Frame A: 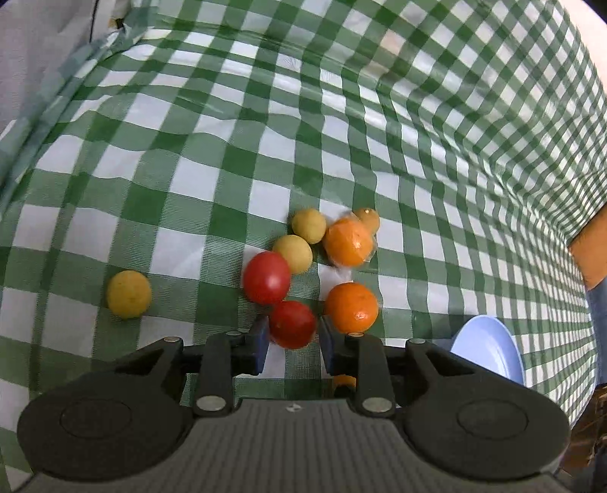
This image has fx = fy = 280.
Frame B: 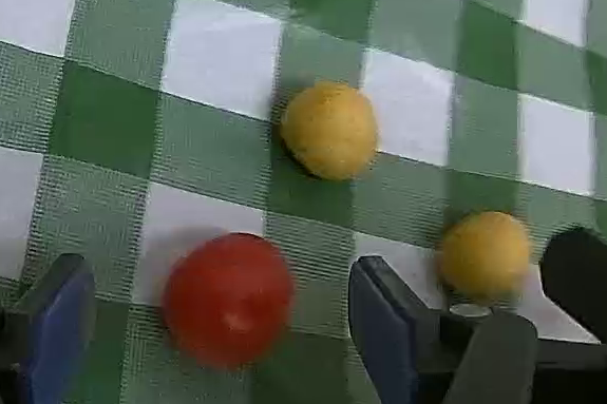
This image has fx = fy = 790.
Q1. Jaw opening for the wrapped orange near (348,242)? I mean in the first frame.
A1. 4.0 cm

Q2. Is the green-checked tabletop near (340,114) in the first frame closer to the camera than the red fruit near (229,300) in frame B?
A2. no

